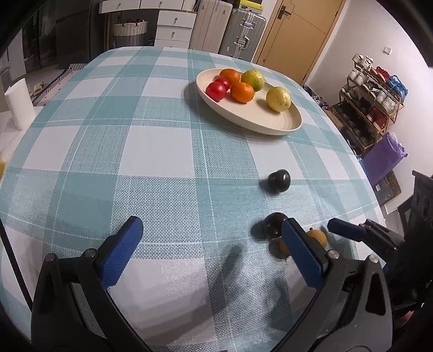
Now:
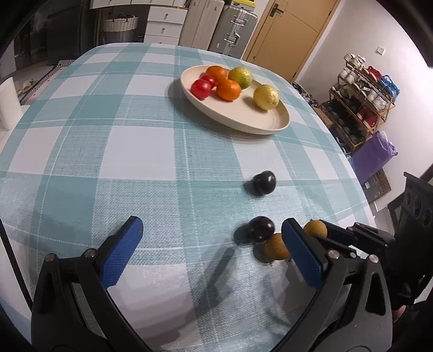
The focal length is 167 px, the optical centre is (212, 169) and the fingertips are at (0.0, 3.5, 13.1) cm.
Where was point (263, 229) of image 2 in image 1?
[278, 225]
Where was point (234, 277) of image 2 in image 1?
[250, 272]
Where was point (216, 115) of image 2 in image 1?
[232, 116]
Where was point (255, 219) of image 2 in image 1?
[271, 215]
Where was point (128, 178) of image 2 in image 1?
[147, 175]
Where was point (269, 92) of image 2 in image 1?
[281, 94]
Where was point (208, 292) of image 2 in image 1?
[225, 286]
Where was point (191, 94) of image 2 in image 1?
[207, 96]
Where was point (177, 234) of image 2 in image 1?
[196, 229]
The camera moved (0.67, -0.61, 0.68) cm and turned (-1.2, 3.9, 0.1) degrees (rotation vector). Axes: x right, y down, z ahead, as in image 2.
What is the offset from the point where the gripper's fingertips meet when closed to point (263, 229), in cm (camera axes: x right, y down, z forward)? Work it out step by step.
Same point in image 1: (278, 225)
Lens distortion: too large to triangulate
Estimated depth ≈ 14.4 cm
Right of the camera ≈ 4.8 cm
Down from the camera ≈ 5.6 cm
From the fingertips = (right, down, depth) − fingertips = (4.8, 5.6, 14.4) − (0.0, 3.5, 13.1) = (4.8, 2.1, 1.3) cm
Between the fingers? no
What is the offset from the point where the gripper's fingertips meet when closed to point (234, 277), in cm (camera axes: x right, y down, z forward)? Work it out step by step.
Same point in image 1: (250, 272)
Lens distortion: too large to triangulate
Estimated depth ≈ 13.0 cm
Right of the camera ≈ 2.1 cm
Down from the camera ≈ 10.0 cm
From the fingertips = (right, down, depth) − fingertips = (2.1, 10.0, 13.0) − (0.0, 3.5, 13.1) = (2.1, 6.5, -0.1) cm
Between the fingers? no
